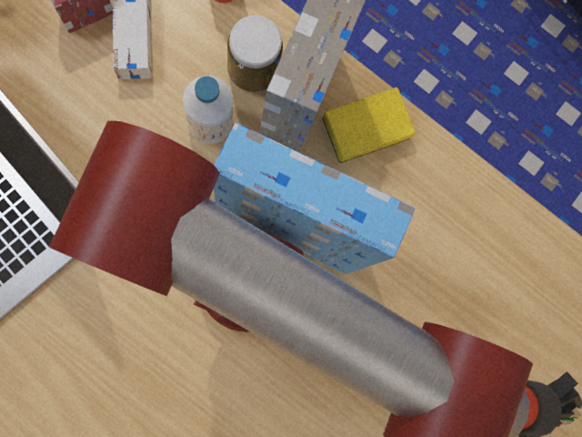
distance from camera to the jar located at <254, 53> (millimetres)?
Relative to the camera, the jar located at <254, 53> sits at a depth of 865 mm.

If I'm looking through this camera, how far away is the box located at <306, 69> (millimetres)?
The distance between the camera and the box located at <306, 69> comes out to 751 mm.

From where this photo was taken, how far away is the bottle located at <208, 108> (millimetres)?
From the look of it, the bottle located at <208, 108> is 831 mm from the camera.

the depth at the surface at <253, 299> (millimetres)?
Seen from the camera, the surface at <253, 299> lies at a depth of 527 mm.

